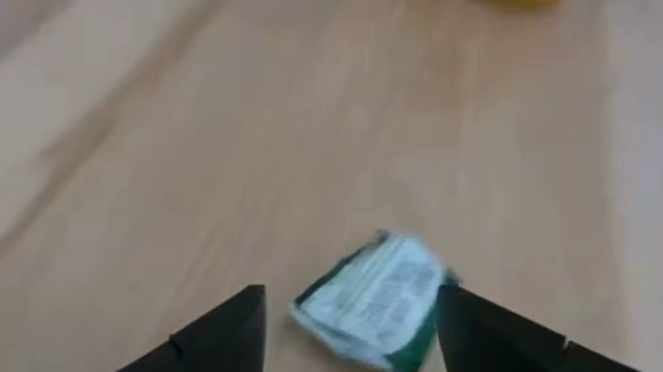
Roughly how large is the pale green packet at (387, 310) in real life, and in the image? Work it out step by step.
True size ≈ 3.6 cm
Edge pixels: (339, 262), (428, 351)
Size in pixels = √((428 − 339)² + (351 − 262)²) = 126 px
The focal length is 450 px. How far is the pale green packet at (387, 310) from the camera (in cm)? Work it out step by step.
Distance = focal length × true size / size in pixels = 450 × 3.6 / 126 = 12.9 cm
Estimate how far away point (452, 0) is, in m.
0.241
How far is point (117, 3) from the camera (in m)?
0.182
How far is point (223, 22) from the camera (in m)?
0.189
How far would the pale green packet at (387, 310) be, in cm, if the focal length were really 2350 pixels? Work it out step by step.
Distance = focal length × true size / size in pixels = 2350 × 3.6 / 126 = 67.1 cm
